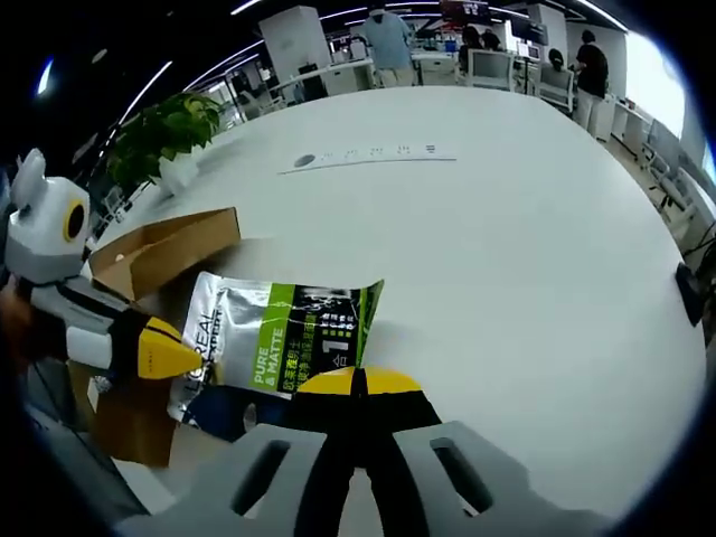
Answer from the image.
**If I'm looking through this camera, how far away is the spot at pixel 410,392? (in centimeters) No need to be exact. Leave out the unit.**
8

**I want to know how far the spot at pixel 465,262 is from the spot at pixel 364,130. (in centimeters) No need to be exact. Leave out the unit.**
36

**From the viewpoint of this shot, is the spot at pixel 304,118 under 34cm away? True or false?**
false

